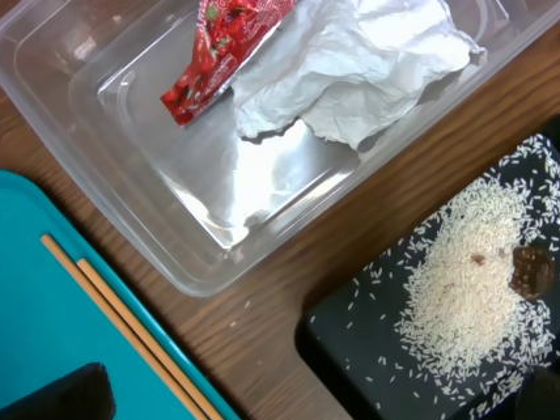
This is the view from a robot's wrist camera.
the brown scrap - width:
3 centimeters
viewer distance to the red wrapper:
29 centimeters
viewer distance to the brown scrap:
34 centimeters
